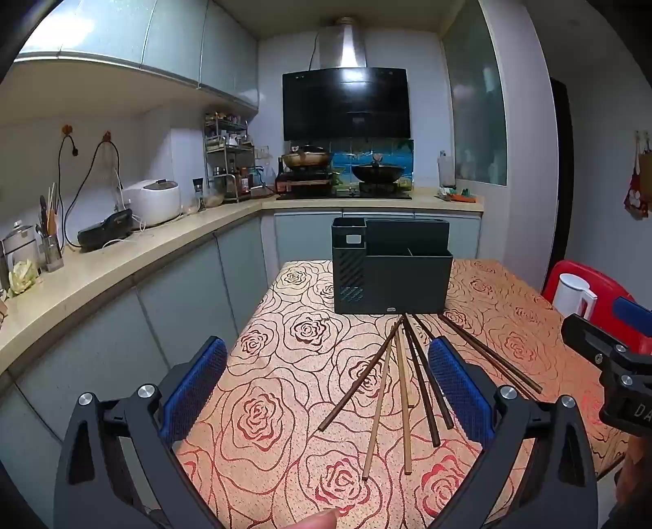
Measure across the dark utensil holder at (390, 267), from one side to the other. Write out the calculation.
Physical size ≈ 16.7 cm
Edge pixels: (392, 220), (392, 313)
Size in pixels = 313 - 220 = 93 px
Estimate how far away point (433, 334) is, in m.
0.375
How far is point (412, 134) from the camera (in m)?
1.492
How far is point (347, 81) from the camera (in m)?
1.311
